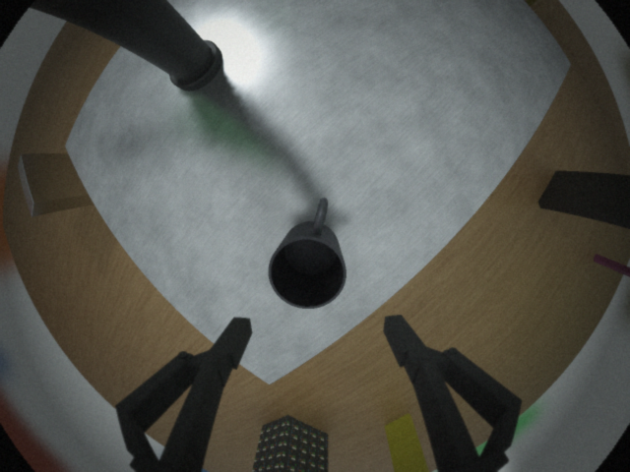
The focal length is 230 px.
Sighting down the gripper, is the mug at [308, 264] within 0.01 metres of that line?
no
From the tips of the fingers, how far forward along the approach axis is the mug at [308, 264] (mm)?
around 186 millimetres
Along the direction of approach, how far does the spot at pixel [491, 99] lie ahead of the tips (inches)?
around 6.9 inches
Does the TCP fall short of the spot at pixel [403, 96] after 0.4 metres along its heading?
no
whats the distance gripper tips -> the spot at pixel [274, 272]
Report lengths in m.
around 0.120 metres
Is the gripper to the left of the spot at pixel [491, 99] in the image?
yes
